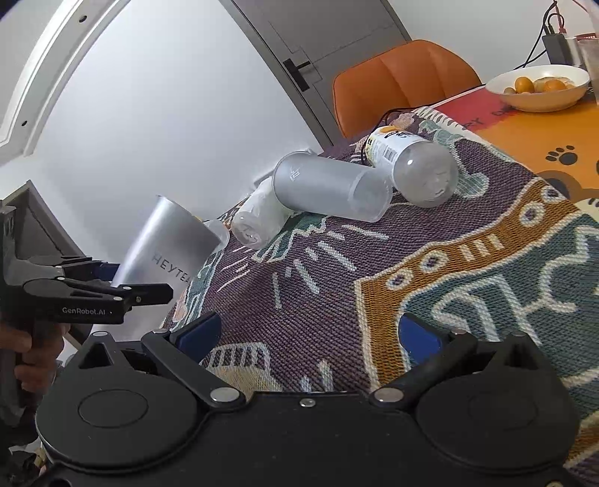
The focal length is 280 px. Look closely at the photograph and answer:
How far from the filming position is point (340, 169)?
280mm

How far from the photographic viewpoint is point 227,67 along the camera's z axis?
146.8 cm

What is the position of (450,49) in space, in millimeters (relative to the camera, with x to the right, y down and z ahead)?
(701, -977, 967)

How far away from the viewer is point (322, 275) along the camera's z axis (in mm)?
264

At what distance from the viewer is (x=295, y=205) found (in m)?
0.367

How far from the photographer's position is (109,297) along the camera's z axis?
16.2 cm

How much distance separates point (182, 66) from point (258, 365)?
1.965 meters

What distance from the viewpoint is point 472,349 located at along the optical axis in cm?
7.5

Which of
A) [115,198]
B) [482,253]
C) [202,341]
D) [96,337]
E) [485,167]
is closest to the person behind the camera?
[96,337]

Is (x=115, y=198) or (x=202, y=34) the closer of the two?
(x=202, y=34)

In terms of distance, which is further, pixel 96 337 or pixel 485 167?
pixel 485 167

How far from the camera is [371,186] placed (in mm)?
260

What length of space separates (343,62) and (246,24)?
662 millimetres

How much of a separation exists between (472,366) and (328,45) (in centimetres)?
182.7

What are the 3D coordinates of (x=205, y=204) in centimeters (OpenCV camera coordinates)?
(-76.8, -34.2, 200.1)

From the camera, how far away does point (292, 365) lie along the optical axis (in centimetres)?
19.9

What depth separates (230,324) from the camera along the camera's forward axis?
29.0cm

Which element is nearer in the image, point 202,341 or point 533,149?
point 202,341

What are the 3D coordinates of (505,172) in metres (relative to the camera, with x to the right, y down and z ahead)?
(0.173, -0.067, 0.192)

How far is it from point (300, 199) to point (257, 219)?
64 mm

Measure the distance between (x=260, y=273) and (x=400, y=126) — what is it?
363mm

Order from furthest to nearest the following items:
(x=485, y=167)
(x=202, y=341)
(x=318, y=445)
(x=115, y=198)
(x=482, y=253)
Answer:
(x=115, y=198) → (x=485, y=167) → (x=482, y=253) → (x=202, y=341) → (x=318, y=445)

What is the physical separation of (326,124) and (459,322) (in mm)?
1732
